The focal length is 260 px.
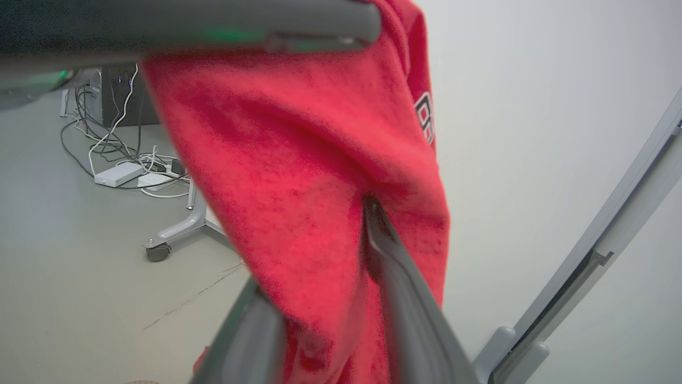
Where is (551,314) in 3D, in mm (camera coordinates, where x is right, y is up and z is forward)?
(473, -282, 562)

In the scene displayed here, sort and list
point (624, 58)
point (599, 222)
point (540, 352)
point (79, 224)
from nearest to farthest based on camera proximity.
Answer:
point (624, 58)
point (599, 222)
point (540, 352)
point (79, 224)

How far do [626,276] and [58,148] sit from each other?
2.052m

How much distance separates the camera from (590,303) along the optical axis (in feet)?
1.718

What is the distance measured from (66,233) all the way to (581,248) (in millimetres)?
1351

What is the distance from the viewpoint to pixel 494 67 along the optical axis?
0.490 metres

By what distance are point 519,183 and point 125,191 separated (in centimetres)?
134.0

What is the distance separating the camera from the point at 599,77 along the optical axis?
1.415ft

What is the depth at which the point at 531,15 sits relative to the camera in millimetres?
448

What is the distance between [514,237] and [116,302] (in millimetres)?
950

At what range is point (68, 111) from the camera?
1.448m

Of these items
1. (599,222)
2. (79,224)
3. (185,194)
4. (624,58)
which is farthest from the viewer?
(185,194)

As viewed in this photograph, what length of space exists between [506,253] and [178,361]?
75.9 cm

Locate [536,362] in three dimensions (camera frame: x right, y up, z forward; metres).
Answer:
(0.466, -0.411, 0.590)

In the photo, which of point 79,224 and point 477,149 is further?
point 79,224

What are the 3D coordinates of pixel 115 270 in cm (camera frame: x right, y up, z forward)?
(-62.9, -22.5, 69.9)

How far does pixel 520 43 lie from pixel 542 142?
189 mm

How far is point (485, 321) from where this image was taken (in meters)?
0.620

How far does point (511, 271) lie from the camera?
56.9 centimetres

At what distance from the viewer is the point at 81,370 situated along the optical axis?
0.472m

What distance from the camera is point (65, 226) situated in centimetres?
77.5

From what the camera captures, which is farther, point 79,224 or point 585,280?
point 79,224
